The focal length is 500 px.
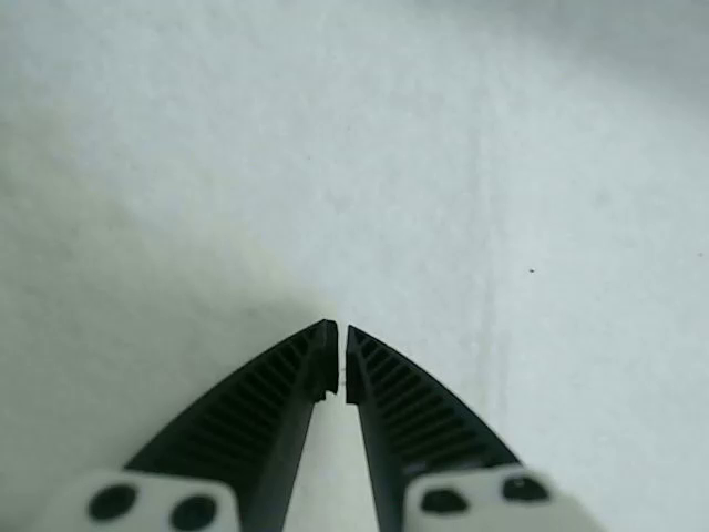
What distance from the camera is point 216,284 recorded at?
13.0 cm

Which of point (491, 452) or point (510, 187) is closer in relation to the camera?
point (491, 452)

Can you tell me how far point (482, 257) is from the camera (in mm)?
142

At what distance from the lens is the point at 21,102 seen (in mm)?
124

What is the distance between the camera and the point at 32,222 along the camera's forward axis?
0.123 meters

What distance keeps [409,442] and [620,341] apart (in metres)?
0.091

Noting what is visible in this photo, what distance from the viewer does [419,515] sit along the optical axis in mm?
69

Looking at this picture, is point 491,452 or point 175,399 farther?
point 175,399

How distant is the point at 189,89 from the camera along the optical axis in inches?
5.16

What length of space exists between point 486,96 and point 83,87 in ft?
0.353

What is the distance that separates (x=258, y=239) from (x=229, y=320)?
2.2 centimetres

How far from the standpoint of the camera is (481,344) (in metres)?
0.140

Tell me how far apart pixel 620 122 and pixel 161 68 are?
13.2cm

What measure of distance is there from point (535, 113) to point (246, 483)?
0.408 ft

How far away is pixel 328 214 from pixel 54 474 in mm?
93

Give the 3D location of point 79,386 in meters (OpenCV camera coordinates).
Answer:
(-0.070, 0.029, 0.123)

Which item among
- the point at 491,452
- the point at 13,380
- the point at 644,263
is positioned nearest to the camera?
the point at 491,452

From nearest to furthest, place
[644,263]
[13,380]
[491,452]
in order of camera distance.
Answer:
1. [491,452]
2. [13,380]
3. [644,263]

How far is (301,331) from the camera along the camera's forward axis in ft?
0.396

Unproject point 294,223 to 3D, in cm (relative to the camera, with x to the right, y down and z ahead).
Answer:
(-1.9, -1.2, 13.4)

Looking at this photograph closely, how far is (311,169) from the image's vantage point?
0.135 metres

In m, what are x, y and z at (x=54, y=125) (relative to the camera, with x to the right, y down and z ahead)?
(-0.078, -0.035, 0.125)

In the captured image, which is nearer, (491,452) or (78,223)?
(491,452)
